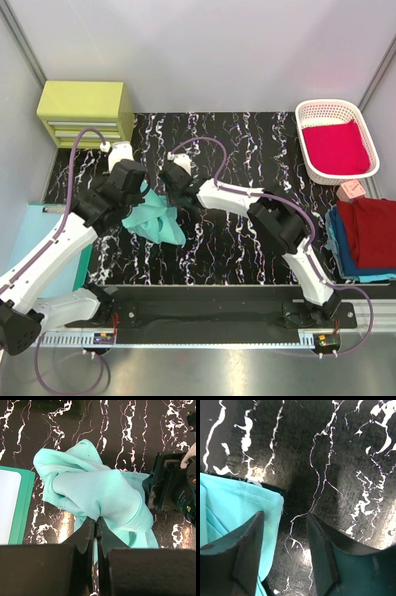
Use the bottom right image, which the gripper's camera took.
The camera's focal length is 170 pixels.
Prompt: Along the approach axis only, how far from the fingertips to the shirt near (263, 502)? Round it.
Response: 0.01 metres.

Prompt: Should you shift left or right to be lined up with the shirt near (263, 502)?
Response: Left.

